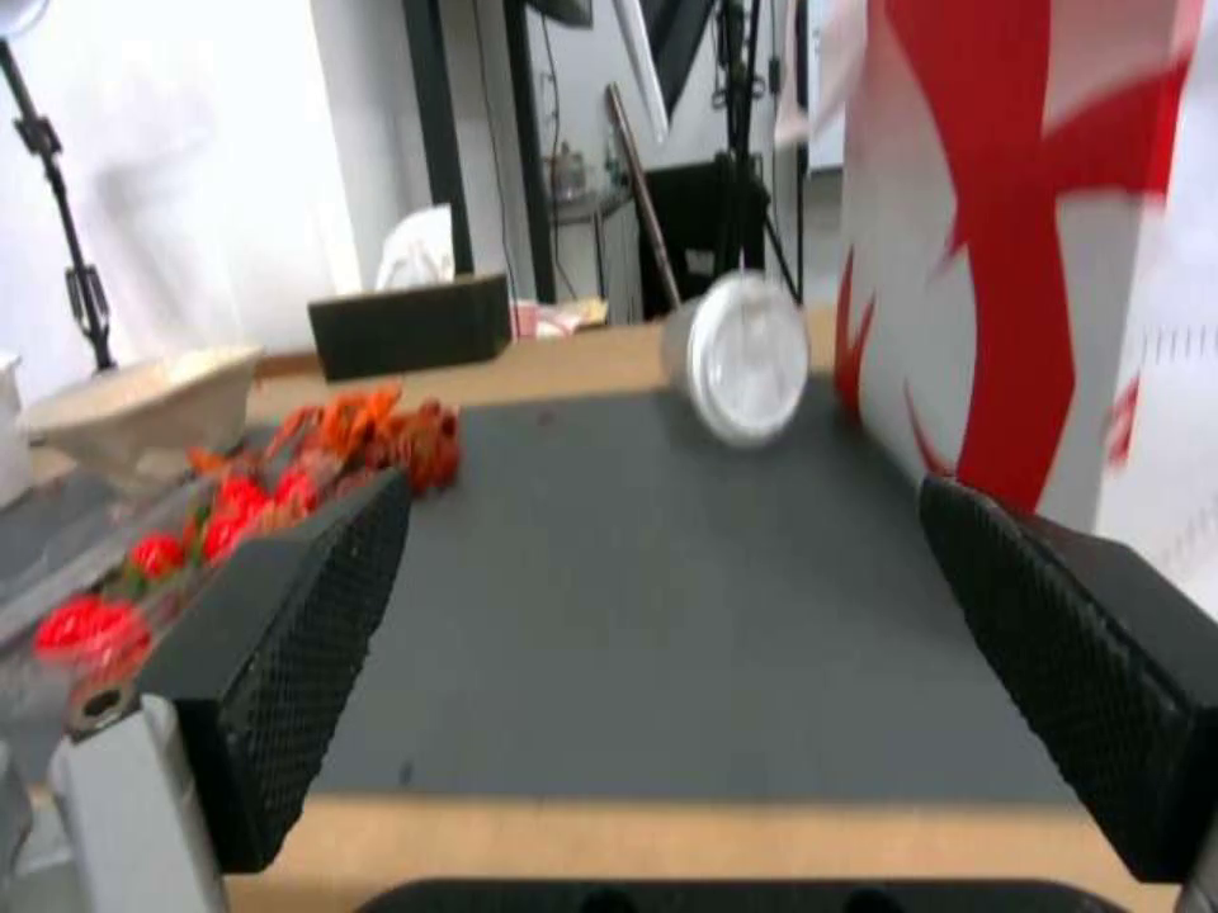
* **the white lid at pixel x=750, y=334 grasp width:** 0.085m.
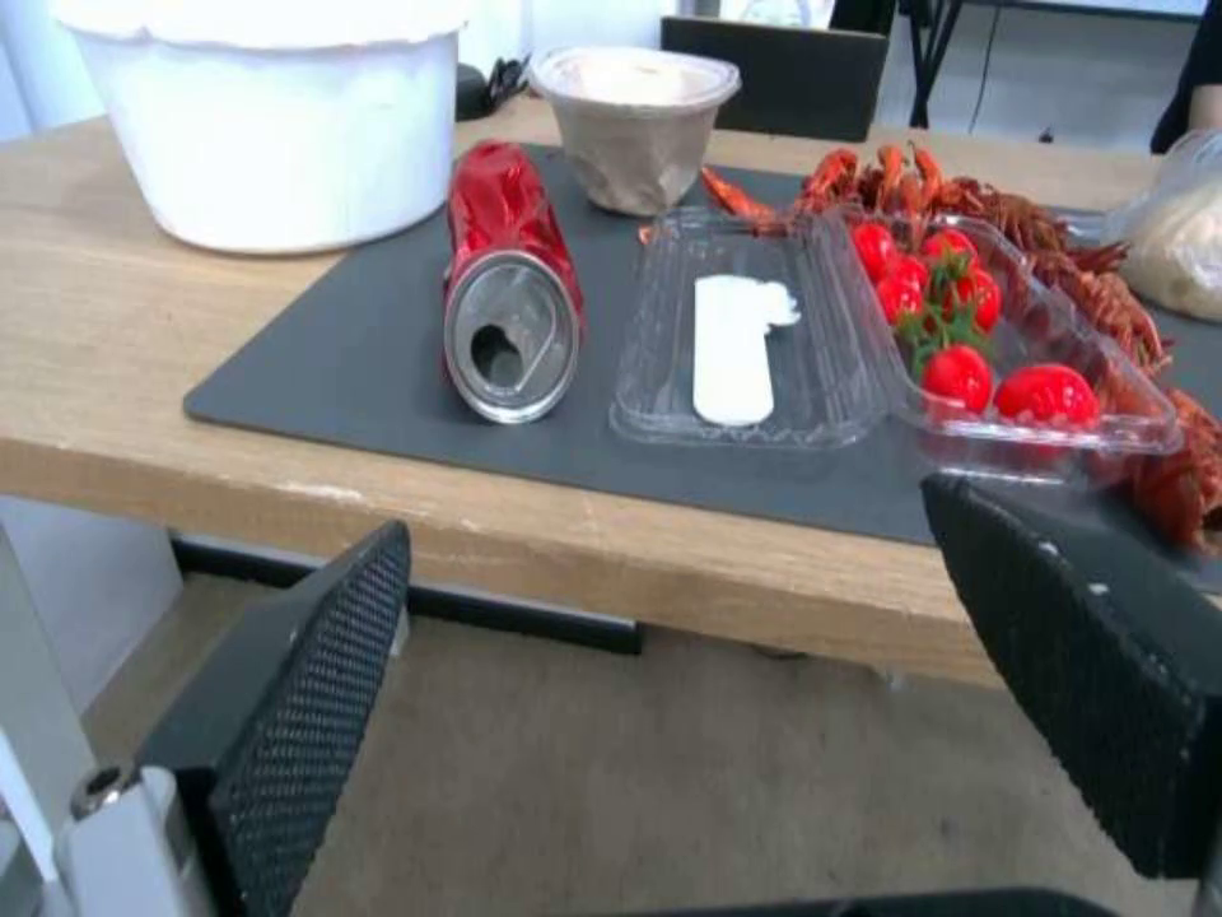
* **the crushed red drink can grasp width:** 0.051m.
